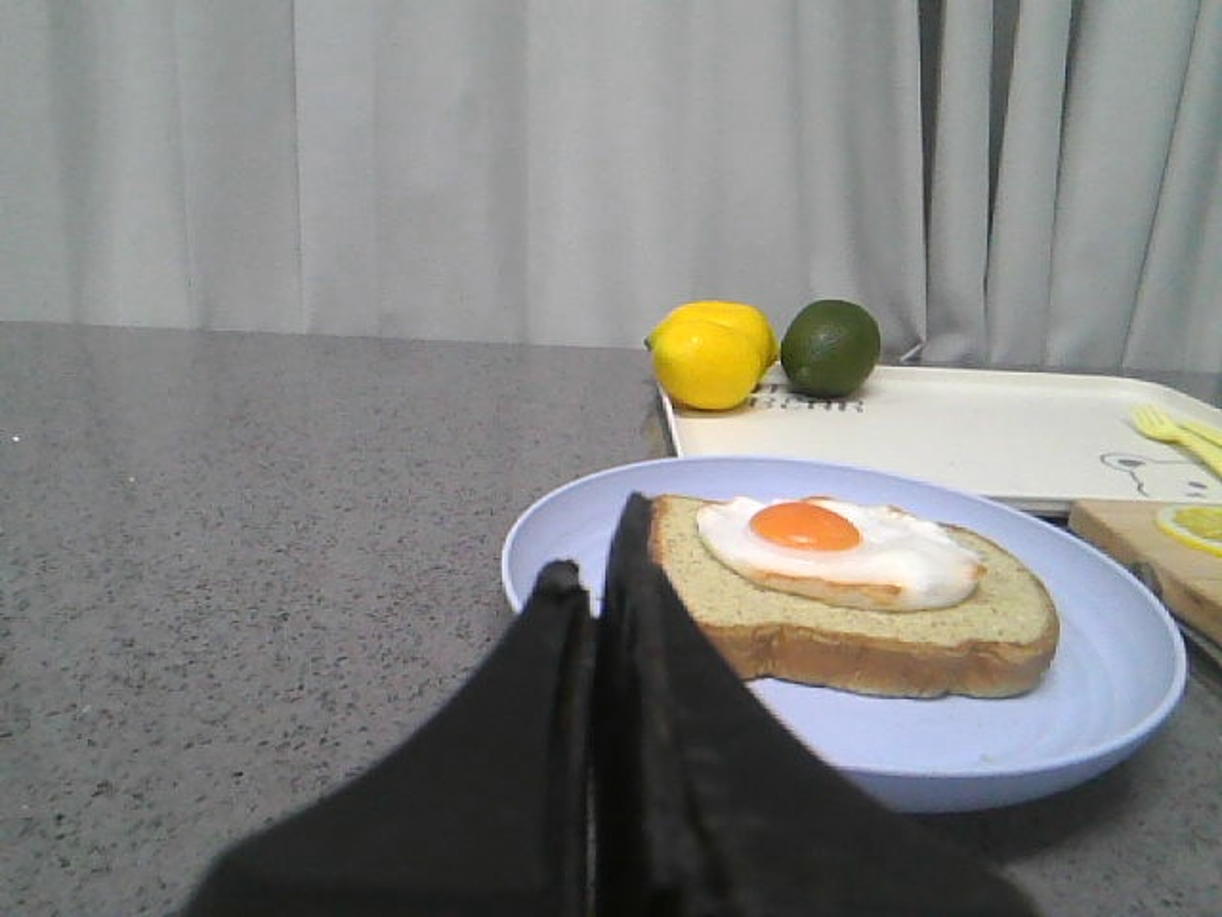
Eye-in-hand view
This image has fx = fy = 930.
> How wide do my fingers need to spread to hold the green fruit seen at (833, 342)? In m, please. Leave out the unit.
0.066
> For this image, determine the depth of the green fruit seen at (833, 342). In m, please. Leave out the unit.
0.634
